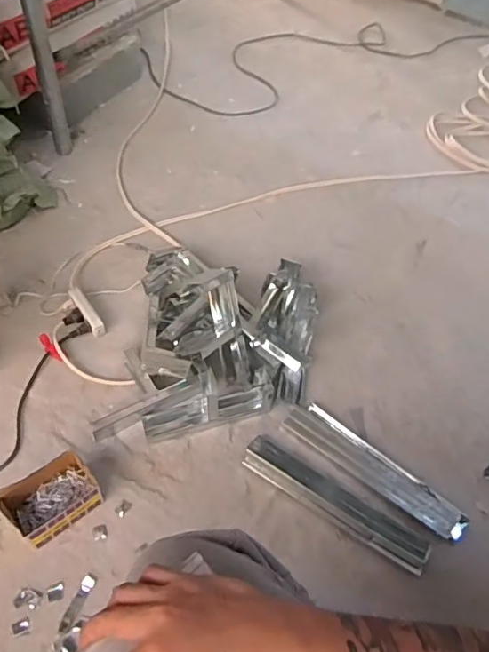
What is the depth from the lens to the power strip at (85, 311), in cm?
109.0
